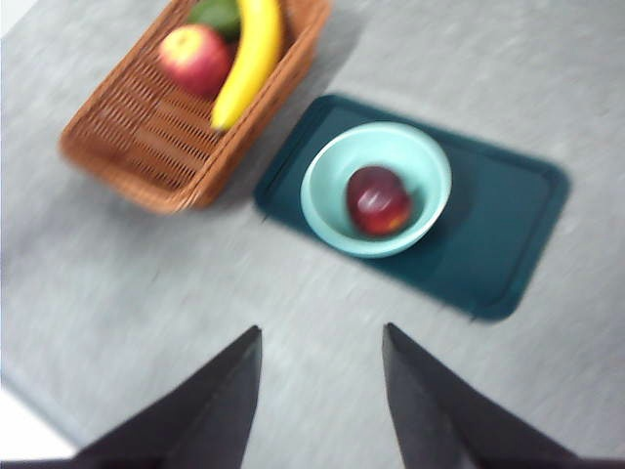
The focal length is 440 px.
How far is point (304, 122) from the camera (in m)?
0.475
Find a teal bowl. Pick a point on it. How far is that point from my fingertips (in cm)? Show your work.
Where the fingertips would meet: pixel (323, 339), depth ≈ 12.3 cm
Teal bowl: pixel (327, 187), depth ≈ 40.1 cm
Ahead = object depth - fingertip depth = 40.1 - 12.3 = 27.8 cm
Right of the fingertips ≈ 0.6 cm
Down from the fingertips ≈ -7.2 cm
Distance = √(ahead² + right² + down²) = √(27.8² + 0.6² + (-7.2)²) = 28.7 cm
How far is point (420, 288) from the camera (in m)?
0.377
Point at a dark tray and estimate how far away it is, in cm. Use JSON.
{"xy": [498, 225], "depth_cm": 38.7}
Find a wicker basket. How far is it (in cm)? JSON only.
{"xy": [156, 137], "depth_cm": 50.6}
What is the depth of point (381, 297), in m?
0.387
